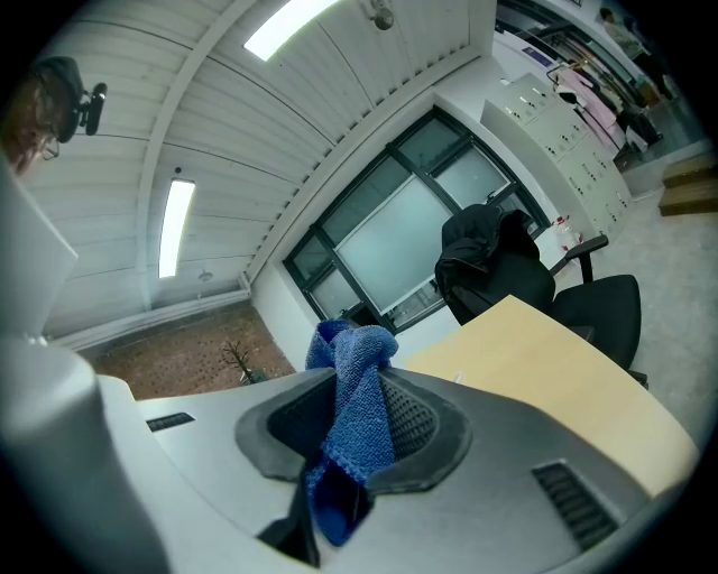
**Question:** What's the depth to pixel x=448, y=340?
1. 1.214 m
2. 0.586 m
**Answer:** 2

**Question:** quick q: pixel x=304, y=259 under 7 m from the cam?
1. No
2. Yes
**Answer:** 2

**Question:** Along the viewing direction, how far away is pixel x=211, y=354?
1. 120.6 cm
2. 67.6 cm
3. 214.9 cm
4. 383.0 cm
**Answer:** 3

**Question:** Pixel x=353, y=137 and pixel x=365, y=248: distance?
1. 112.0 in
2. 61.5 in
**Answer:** 2

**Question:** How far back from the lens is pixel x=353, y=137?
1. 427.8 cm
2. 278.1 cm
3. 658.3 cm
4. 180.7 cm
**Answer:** 4

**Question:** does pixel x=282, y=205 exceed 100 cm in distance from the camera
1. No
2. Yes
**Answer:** 2

